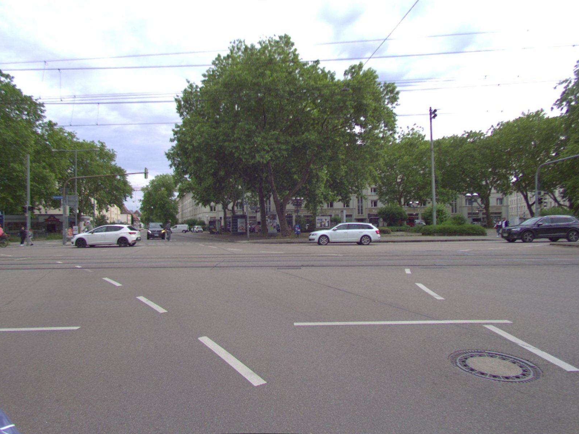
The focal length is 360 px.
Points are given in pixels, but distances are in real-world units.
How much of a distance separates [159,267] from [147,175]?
19623mm

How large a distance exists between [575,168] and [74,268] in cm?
6938

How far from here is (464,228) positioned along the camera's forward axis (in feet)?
111

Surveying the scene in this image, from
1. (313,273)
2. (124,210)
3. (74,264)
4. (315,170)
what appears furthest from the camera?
(124,210)

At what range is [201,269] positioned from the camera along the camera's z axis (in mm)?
11022

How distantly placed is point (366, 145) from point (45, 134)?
39928 mm

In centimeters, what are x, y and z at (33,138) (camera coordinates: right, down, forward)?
(-3133, -935, 4209)

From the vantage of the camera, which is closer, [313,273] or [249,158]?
[313,273]

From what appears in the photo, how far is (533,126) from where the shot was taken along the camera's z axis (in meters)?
57.5

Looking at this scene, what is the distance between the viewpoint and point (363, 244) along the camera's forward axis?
2350cm

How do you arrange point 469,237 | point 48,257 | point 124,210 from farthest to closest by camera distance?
point 124,210
point 469,237
point 48,257

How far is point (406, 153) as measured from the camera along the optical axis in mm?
64650

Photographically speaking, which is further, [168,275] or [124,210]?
[124,210]

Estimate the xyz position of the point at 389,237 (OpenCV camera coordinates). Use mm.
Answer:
(6350, 1295, 23561)

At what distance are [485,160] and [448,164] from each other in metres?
10.9

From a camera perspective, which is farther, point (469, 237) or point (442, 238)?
point (469, 237)

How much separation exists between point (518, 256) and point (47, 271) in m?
16.1

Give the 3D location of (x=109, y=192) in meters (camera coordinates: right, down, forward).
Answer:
(-35.20, -4.72, 68.21)

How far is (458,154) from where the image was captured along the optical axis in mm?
62657

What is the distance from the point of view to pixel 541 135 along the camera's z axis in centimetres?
5592

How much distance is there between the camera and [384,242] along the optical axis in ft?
77.2

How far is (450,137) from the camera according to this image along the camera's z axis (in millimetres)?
64710

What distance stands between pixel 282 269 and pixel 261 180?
3414 cm
